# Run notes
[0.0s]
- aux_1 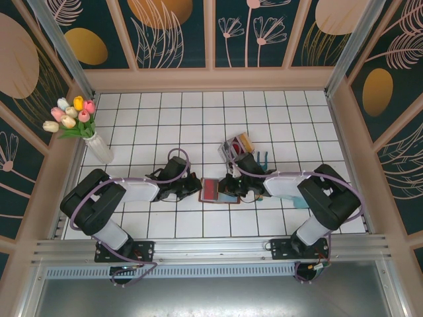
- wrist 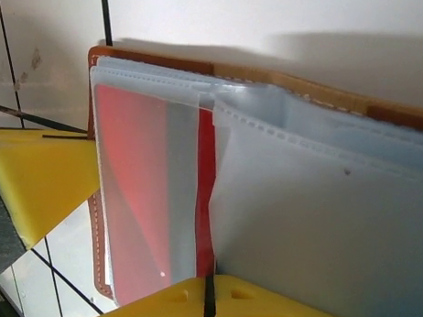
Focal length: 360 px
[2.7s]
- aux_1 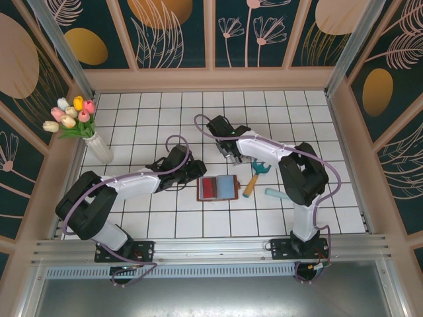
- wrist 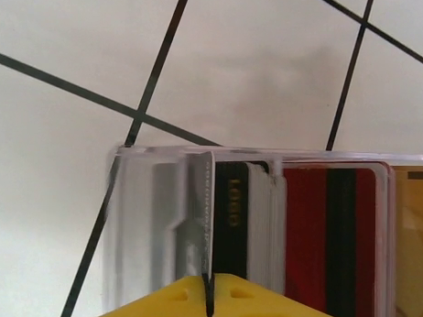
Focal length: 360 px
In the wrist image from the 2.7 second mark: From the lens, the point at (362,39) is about 207 mm away.
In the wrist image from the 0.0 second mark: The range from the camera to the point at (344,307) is 68 mm.
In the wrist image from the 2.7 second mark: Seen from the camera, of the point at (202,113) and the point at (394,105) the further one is the point at (394,105).
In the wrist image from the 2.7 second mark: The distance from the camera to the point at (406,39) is 220 mm.
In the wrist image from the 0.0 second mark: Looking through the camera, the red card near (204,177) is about 88 mm away.
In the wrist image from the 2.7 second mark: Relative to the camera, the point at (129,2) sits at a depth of 159 mm.
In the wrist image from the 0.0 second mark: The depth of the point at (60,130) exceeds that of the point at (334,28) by 97 mm.
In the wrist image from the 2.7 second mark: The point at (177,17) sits 167 mm from the camera.
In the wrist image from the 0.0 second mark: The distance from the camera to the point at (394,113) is 62 mm.
